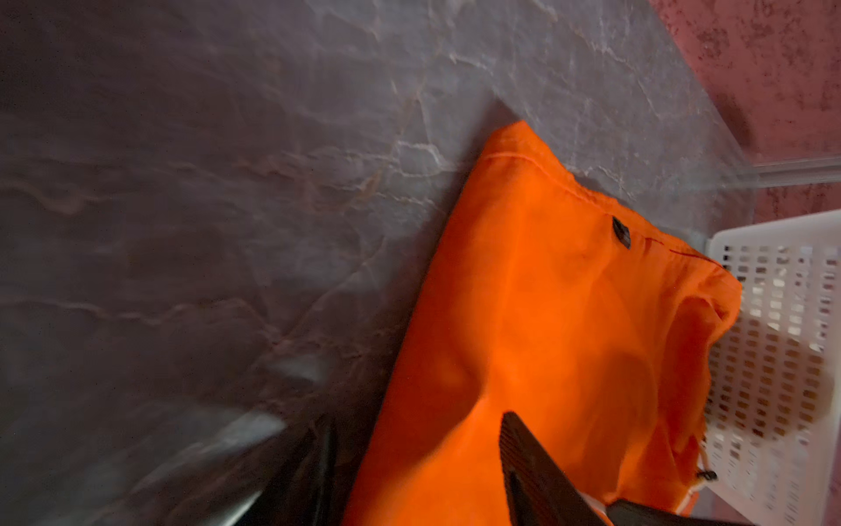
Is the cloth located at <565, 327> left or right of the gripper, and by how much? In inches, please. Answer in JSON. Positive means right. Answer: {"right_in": 3.3}
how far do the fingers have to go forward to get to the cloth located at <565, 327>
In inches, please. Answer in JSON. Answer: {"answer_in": 2.7}
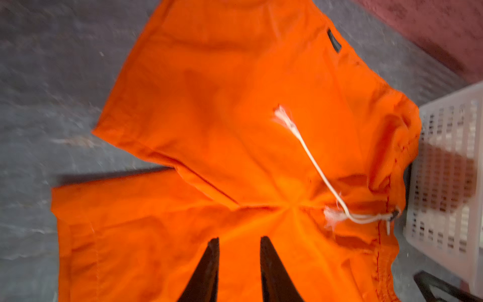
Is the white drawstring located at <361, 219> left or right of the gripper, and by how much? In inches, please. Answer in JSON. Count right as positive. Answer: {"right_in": 8.5}
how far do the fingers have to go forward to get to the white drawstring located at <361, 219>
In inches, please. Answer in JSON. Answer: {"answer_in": 6.0}
